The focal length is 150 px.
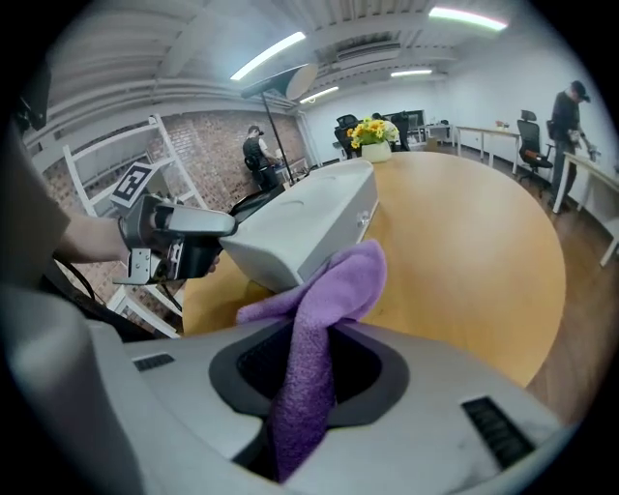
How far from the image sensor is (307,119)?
4.439 metres

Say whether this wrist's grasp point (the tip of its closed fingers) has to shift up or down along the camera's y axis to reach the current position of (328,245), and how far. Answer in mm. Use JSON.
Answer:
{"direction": "up", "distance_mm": 51}

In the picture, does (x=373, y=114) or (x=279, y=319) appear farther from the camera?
(x=373, y=114)

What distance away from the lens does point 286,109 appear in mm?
4047

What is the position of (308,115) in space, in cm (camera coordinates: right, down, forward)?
(-6.8, -468.1, 431.0)

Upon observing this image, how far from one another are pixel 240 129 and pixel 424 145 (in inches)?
217.37

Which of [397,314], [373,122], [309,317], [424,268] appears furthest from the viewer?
[373,122]

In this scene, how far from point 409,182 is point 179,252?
18.98 inches

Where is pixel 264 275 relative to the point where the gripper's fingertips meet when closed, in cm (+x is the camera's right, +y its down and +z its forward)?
(-4.3, -1.8, 4.7)

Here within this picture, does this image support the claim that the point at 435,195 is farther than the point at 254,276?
Yes

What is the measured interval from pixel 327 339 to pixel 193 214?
180 mm

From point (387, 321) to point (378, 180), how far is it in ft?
1.250

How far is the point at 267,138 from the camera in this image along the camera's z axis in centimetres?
336.2

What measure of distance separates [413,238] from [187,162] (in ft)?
9.216

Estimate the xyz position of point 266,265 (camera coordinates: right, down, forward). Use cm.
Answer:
(-4.0, 2.0, 13.0)

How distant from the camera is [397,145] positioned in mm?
2051

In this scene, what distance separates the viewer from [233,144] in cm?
244.5

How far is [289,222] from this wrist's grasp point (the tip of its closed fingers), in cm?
8.6

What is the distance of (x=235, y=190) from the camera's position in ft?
8.244

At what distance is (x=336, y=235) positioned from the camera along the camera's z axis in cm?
14.1

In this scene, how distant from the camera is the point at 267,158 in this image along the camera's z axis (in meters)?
2.450

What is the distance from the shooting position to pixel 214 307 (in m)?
0.197

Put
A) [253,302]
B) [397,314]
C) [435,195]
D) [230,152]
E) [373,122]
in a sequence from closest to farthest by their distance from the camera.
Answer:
[397,314], [253,302], [435,195], [373,122], [230,152]

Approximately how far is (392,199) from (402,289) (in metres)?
0.208

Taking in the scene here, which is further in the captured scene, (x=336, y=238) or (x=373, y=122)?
(x=373, y=122)

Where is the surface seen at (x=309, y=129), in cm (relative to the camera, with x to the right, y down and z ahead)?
(-3.4, -431.7, 466.3)

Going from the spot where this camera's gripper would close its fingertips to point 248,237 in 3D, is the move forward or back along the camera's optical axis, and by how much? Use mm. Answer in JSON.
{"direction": "forward", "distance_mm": 36}
